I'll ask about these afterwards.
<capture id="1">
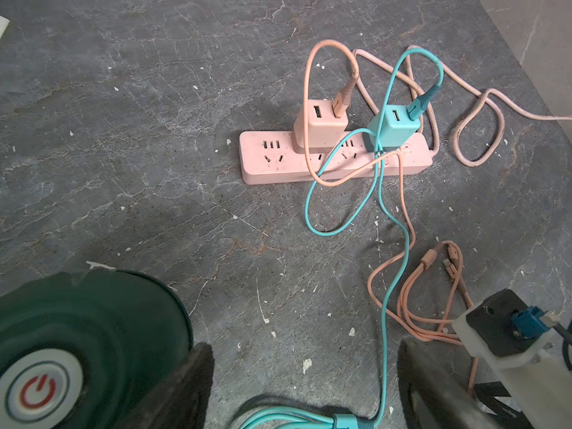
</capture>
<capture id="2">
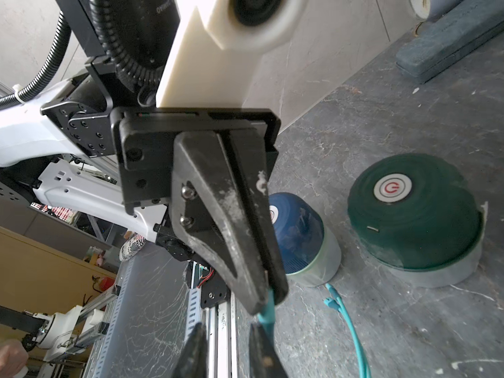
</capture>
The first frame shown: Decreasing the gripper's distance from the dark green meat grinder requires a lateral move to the left.
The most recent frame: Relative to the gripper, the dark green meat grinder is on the right.
